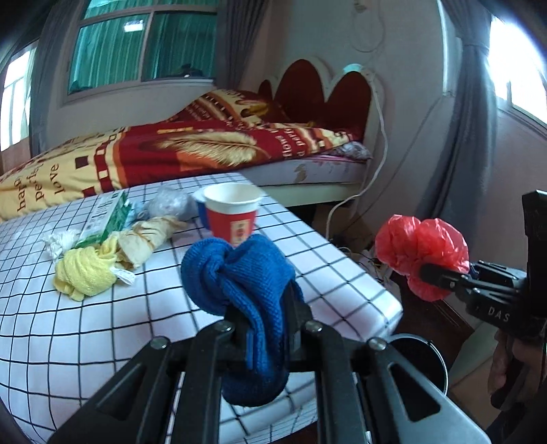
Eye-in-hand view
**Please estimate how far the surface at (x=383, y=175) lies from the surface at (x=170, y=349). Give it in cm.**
109.5

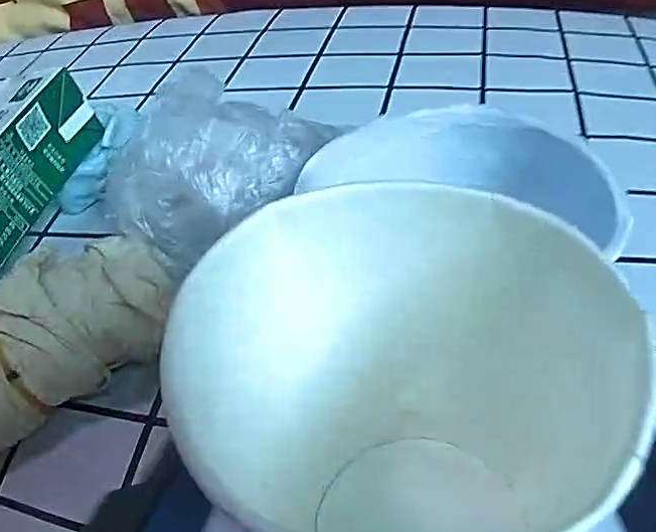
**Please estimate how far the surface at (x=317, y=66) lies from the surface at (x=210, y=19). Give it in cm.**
12.5

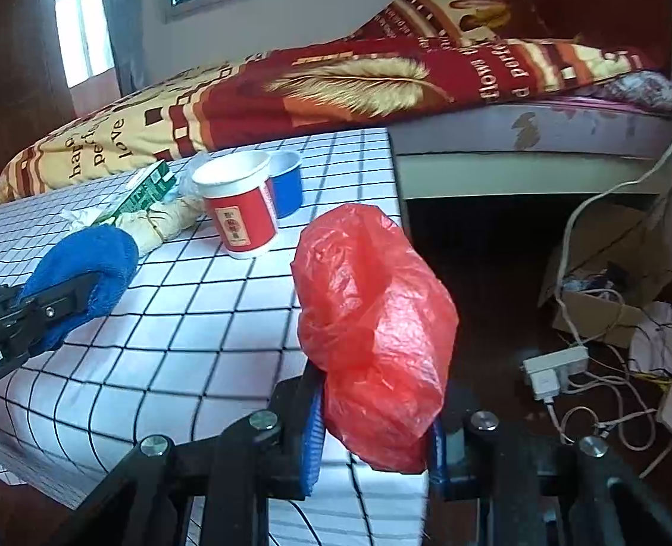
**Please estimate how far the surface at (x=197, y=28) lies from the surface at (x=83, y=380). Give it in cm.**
221.7

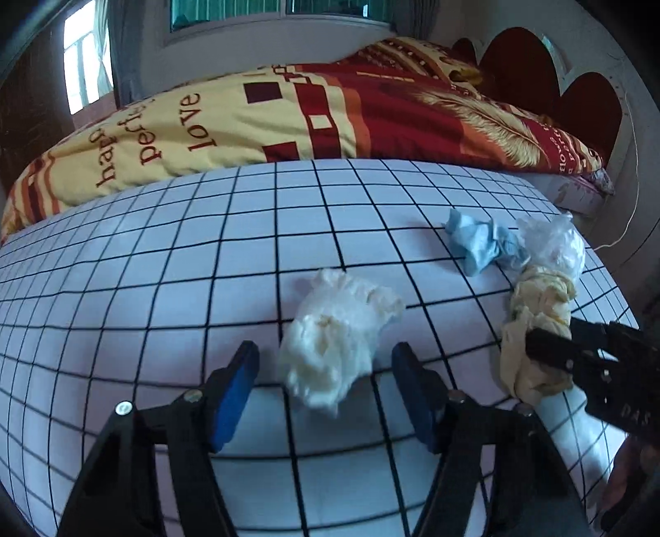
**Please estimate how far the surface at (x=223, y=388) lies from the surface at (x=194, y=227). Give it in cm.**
17.4

